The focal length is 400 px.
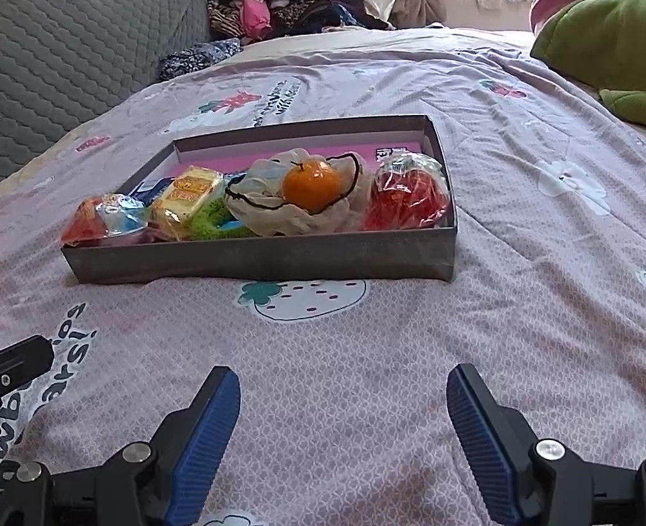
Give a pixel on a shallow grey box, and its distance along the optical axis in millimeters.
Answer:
(259,260), 243 millimeters

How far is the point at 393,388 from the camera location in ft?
0.552

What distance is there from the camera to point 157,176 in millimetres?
408

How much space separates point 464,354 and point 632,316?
101 mm

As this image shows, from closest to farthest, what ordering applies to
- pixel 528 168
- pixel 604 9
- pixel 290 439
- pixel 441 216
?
pixel 290 439 → pixel 441 216 → pixel 528 168 → pixel 604 9

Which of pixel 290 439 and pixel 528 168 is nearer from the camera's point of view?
pixel 290 439

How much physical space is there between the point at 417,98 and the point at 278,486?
52.5 centimetres

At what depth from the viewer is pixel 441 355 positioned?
180 mm

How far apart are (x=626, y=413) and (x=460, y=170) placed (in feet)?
0.854

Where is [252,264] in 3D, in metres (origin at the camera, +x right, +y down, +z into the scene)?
(-0.044, 0.001, 0.246)

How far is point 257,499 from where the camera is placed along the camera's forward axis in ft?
0.434

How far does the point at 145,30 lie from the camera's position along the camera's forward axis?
3.709 ft

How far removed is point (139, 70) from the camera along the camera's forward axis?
1.113m

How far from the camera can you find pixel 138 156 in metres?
0.499

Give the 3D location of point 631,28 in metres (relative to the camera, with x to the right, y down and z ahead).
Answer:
(0.482, -0.379, 0.401)

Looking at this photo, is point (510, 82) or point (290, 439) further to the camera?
point (510, 82)

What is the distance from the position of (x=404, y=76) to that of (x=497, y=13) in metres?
2.338

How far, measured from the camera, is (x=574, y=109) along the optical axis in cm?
43.0
